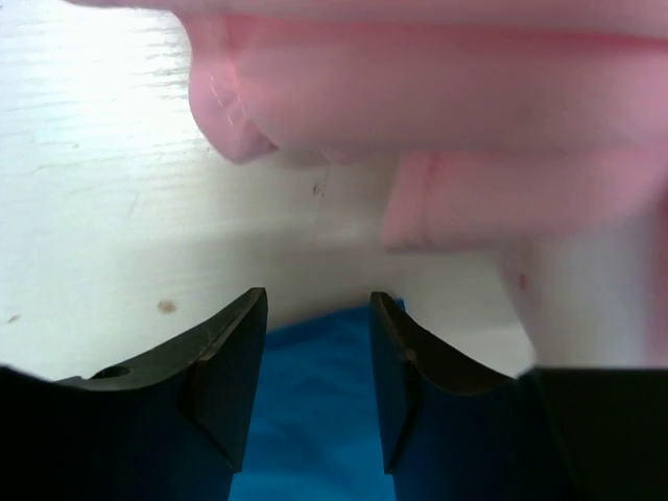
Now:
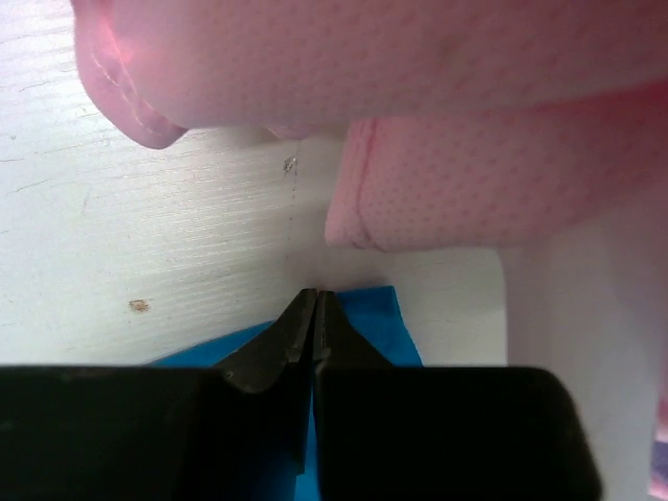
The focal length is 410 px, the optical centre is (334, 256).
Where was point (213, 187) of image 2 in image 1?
[248, 202]
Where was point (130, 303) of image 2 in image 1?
[160, 303]
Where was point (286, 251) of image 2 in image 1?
[307, 263]
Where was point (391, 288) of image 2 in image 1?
[402, 301]
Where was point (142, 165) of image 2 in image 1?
[187, 178]
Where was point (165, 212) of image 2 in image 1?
[202, 221]
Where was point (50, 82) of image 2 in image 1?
[116, 101]
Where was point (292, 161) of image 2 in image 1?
[321, 185]
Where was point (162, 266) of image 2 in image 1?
[193, 271]
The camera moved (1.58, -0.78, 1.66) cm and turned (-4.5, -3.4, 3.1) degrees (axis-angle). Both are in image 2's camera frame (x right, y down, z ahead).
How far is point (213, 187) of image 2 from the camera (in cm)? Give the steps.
In image 1: (248, 202)
Lens distortion: small
With the camera's turn undone = (248, 202) rotated by (4.5, 3.4, -3.1) degrees = (269, 174)
Disparity in x = 269 - 213 = 56 px
Pixels from centre = 269 - 334 = -65 px
Depth = (focal length * move right - pixels from centre * move ahead) / disparity = (410 * 1.58 - (-65) * 1.66) / 56 = (647.8 - (-107.9)) / 56 = 755.7 / 56 = 13.5 cm
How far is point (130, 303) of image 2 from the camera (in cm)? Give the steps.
In image 1: (160, 303)
Lens distortion: small
With the camera's turn undone = (160, 303) rotated by (4.5, 3.4, -3.1) degrees = (191, 278)
Disparity in x = 191 - 130 = 61 px
Pixels from centre = 191 - 334 = -143 px
Depth = (focal length * move right - pixels from centre * move ahead) / disparity = (410 * 1.58 - (-143) * 1.66) / 61 = (647.8 - (-237.38)) / 61 = 885.18 / 61 = 14.5 cm
